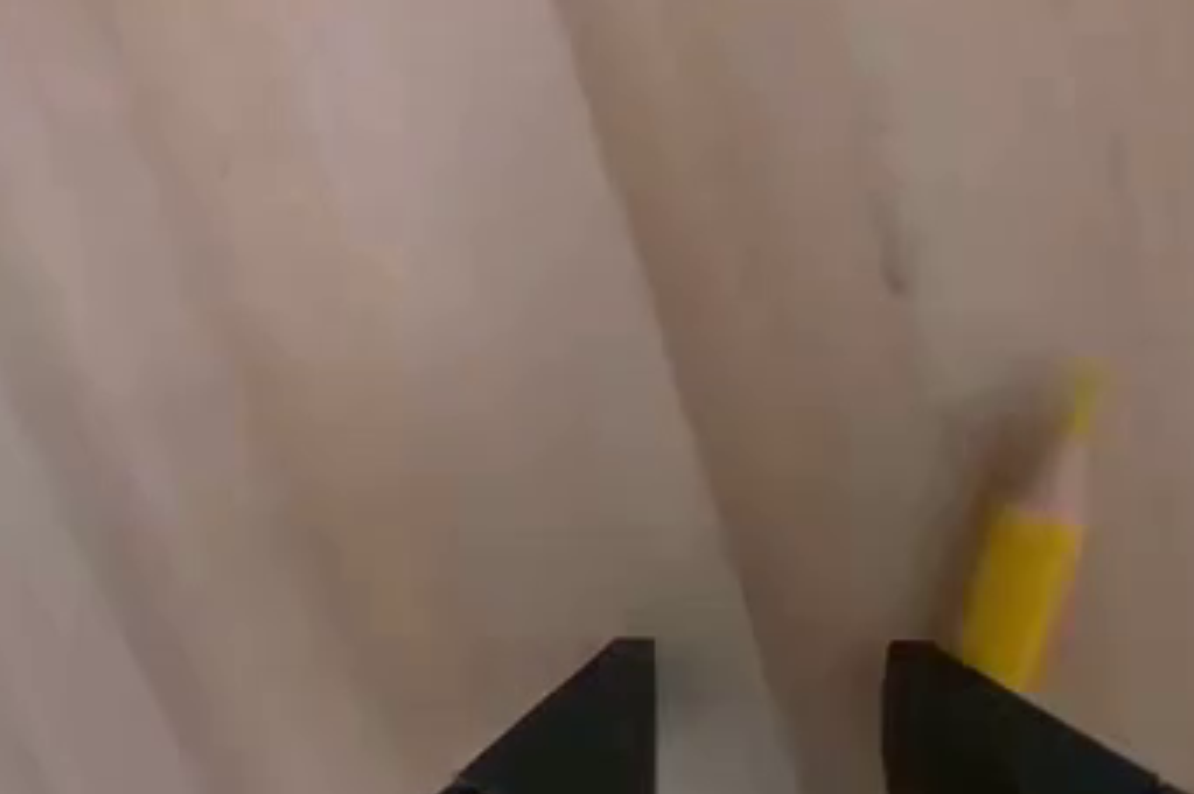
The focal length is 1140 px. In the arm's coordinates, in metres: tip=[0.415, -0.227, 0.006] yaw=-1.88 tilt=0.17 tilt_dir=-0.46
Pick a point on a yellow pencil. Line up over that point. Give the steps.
Yellow pencil: at (996, 641)
Going straight down, the gripper lands at: (780, 670)
Error right in the picture ~ 0.021 m
Error up in the picture ~ 0.004 m
Picture right, in the arm's axes = (cos(yaw), sin(yaw)) = (cos(-1.88), sin(-1.88)) = (-0.304, -0.953)
Picture up, in the arm's axes = (-sin(yaw), cos(yaw)) = (0.953, -0.304)
Move = error right * picture right + error up * picture up = 0.021 * (-0.304, -0.953) + 0.004 * (0.953, -0.304) = (-0.003, -0.021) m
New position = tip + move = (0.415, -0.227) + (-0.003, -0.021) = (0.412, -0.248) m
Distance to move = sqrt((-0.003)**2 + (-0.021)**2) = 0.021 m
Lined up already (within 0.02 m)? 0.021 >= 0.02, so no
